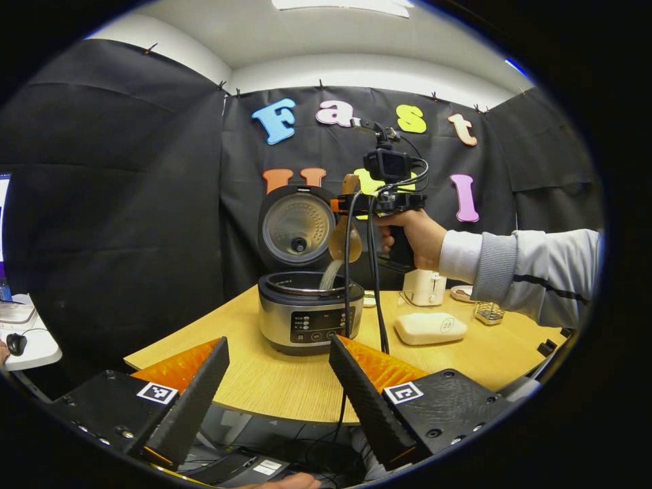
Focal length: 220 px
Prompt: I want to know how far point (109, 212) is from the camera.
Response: 48.8 cm

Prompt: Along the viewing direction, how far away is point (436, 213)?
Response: 101.7 cm

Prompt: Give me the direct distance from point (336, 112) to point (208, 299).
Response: 141.6 cm

